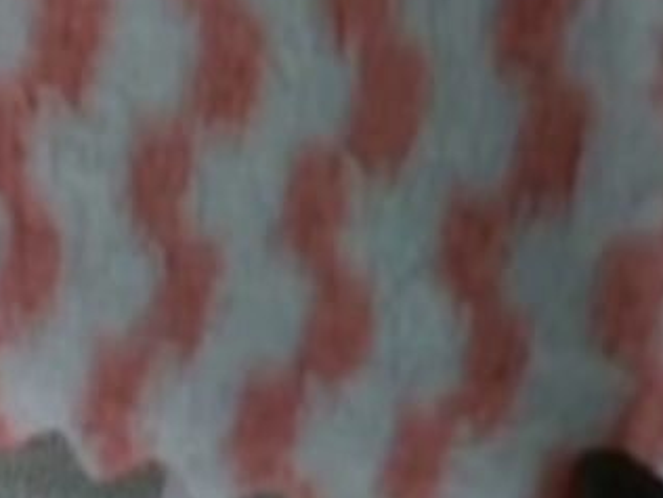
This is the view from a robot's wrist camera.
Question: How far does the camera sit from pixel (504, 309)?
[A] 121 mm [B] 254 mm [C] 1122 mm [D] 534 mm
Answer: A

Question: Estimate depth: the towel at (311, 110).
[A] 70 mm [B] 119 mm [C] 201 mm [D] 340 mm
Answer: B

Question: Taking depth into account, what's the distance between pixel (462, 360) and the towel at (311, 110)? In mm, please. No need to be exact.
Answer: 28 mm.

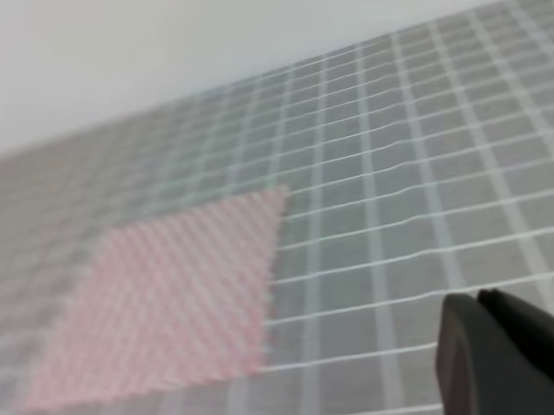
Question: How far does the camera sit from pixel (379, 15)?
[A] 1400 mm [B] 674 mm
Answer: B

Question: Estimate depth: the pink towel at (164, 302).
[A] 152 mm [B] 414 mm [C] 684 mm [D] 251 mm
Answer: B

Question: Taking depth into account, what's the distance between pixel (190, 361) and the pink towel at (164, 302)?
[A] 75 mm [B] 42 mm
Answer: A

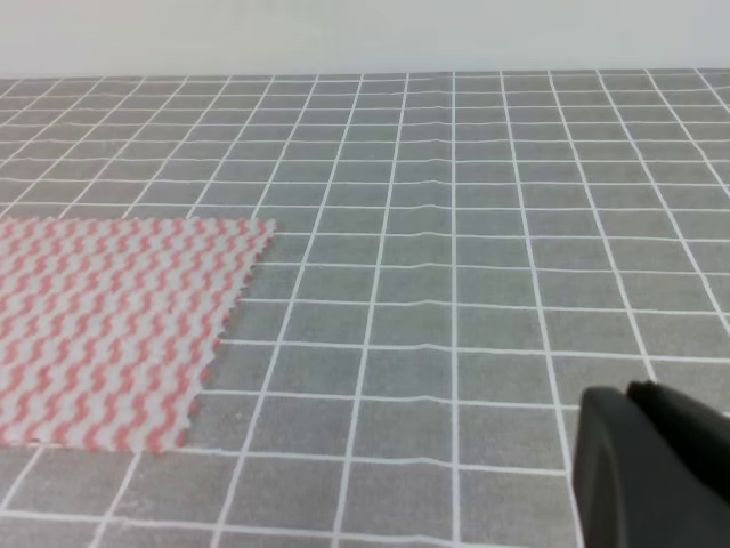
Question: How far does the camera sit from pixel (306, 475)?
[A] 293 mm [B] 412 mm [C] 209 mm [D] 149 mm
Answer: A

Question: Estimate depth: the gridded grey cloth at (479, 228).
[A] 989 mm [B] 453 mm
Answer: B

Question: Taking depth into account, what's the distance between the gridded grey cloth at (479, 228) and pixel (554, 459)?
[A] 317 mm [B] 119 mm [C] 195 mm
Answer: C

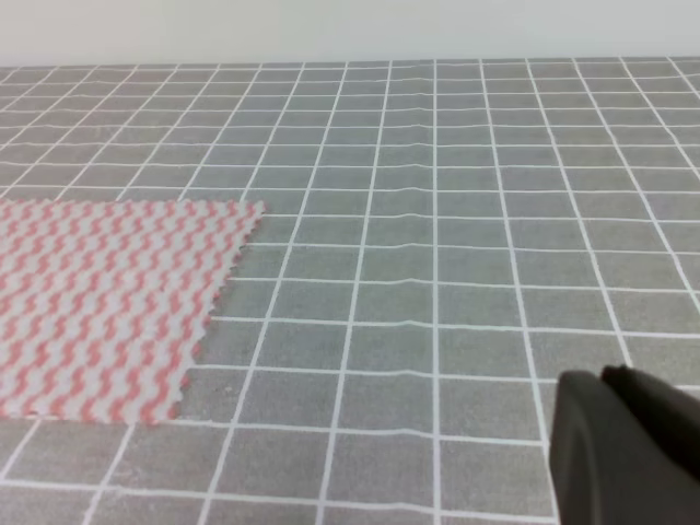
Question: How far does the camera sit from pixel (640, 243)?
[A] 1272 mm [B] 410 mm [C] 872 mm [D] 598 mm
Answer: B

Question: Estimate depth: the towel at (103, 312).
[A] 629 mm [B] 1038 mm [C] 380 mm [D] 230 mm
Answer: C

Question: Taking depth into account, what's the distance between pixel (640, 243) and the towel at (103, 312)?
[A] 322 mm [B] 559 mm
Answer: A

